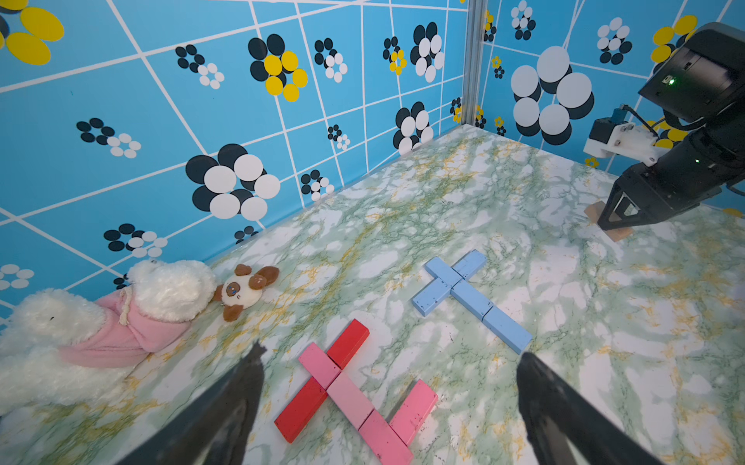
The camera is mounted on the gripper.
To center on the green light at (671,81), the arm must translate right.
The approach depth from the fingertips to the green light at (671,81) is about 222 millimeters.
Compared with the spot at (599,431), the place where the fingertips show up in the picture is higher.
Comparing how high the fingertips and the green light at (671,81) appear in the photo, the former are lower.
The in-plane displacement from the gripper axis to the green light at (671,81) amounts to 282 millimeters to the right and 85 millimeters up.
